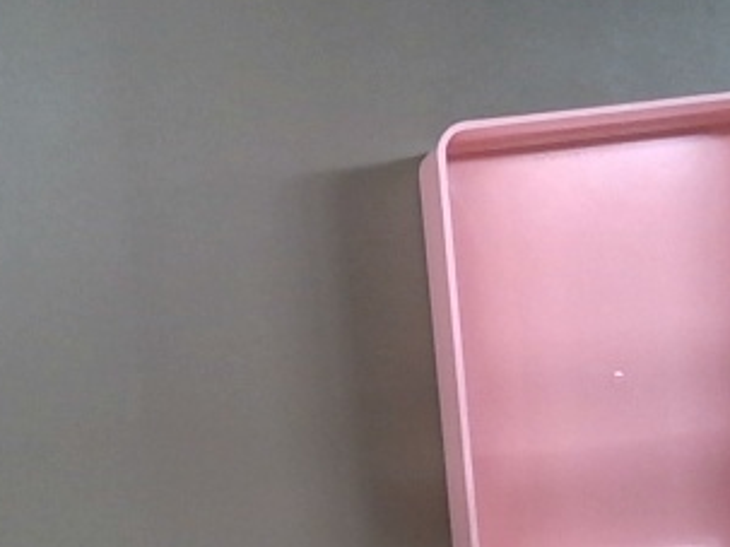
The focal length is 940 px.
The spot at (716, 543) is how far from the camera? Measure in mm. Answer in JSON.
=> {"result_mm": 613}
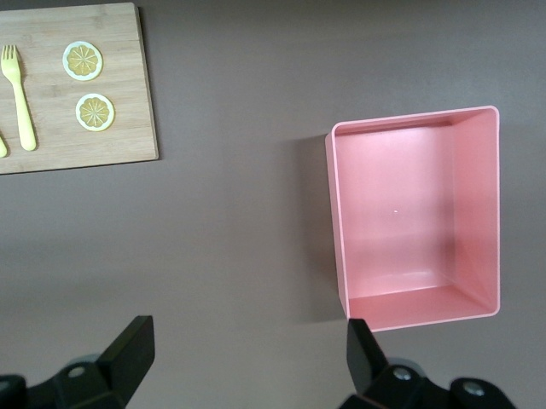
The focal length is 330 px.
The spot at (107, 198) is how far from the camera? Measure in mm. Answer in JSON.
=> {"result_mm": 559}
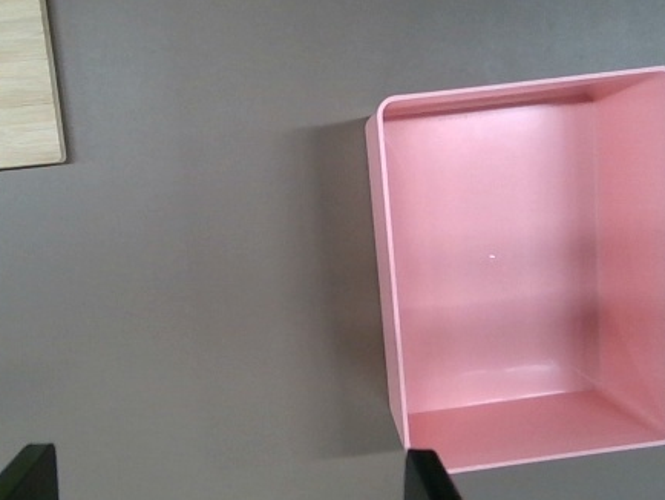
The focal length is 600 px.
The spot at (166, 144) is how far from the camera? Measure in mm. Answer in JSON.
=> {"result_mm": 541}
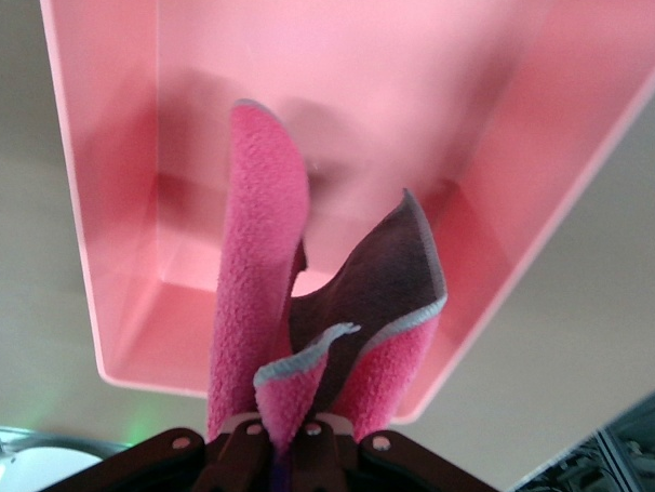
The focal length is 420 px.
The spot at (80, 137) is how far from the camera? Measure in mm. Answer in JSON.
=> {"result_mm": 194}
